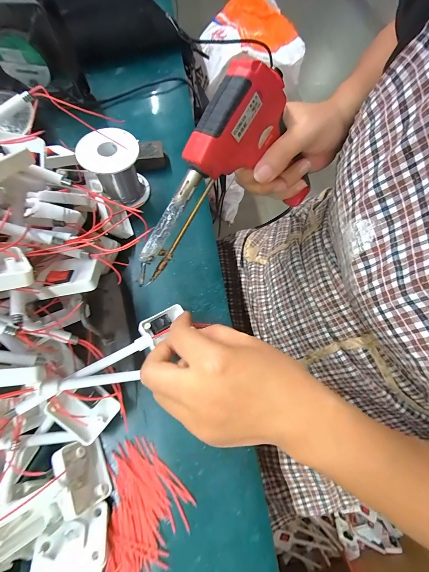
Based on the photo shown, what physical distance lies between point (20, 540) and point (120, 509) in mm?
65

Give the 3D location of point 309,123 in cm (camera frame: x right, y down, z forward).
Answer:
(7.7, -13.3, 21.2)

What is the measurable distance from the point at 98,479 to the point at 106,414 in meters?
0.050

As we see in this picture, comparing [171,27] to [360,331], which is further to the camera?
[171,27]

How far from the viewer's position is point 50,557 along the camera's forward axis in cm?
17.7

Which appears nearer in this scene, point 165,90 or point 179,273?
point 179,273

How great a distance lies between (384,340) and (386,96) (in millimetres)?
178

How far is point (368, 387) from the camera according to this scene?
0.259m

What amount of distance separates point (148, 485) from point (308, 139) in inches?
12.49

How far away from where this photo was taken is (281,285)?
1.081ft

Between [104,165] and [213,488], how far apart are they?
32.1cm

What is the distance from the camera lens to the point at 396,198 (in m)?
0.181

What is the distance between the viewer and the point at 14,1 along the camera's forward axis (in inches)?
11.33

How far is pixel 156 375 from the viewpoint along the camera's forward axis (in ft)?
0.619

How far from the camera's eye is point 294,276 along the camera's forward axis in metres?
0.309

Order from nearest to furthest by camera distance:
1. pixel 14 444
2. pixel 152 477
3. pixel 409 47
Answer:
pixel 409 47, pixel 14 444, pixel 152 477

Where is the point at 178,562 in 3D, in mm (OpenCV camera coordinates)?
(-27, 212, 200)

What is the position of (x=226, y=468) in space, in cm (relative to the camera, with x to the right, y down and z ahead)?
(1.1, 15.8, 22.5)

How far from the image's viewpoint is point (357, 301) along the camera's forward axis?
207mm

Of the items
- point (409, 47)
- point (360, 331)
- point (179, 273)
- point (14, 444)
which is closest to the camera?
point (409, 47)

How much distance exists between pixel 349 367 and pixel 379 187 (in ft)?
0.565

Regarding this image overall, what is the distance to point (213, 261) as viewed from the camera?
30.5 centimetres

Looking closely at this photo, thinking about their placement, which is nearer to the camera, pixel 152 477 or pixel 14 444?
pixel 14 444
